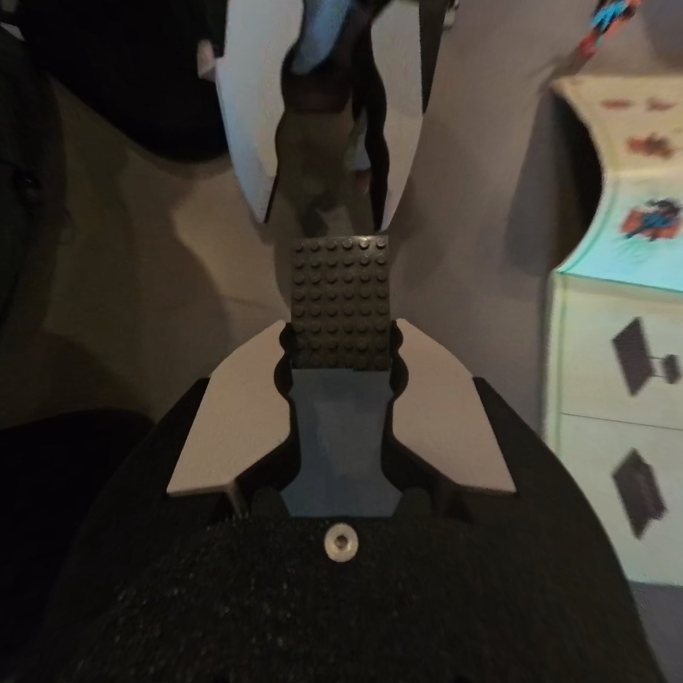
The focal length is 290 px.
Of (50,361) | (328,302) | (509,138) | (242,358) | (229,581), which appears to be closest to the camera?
(229,581)

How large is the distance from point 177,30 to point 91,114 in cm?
8.8

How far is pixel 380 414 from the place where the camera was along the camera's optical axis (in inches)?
7.60

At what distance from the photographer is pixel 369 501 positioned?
0.606 feet

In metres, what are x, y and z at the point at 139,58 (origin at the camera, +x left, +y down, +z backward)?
(0.142, -0.200, -0.202)

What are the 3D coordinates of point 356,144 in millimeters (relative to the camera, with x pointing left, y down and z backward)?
(-9, -120, -175)

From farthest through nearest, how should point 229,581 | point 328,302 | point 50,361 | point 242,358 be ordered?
point 50,361
point 328,302
point 242,358
point 229,581

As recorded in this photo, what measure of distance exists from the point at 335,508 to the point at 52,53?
0.370m

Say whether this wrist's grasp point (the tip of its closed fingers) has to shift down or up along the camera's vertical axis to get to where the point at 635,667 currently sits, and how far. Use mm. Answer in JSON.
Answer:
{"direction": "down", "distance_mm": 54}

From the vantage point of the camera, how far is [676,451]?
0.196 m

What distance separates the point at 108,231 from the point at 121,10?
161 mm

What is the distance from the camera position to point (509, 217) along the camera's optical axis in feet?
0.716

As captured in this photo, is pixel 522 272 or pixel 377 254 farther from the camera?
pixel 522 272

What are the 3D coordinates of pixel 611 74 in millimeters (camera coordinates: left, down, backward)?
(-227, -225, -242)

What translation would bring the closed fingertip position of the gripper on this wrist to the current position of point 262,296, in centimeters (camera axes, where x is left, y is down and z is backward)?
(5.5, -2.3, -5.6)

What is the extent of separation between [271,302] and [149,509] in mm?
155

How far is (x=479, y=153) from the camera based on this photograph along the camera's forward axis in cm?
22.5

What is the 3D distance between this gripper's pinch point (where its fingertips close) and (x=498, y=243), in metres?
0.151

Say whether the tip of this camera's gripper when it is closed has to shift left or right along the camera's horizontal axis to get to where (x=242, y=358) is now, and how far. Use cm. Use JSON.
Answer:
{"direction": "left", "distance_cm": 3.5}

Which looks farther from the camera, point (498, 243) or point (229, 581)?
point (498, 243)

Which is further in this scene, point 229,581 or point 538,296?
point 538,296

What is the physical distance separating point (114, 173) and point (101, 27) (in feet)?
0.335

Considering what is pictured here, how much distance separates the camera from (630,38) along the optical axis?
248 mm

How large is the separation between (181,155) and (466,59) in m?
0.242

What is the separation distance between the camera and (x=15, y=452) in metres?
0.159

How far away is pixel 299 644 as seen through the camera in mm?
39

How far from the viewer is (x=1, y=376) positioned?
183 mm
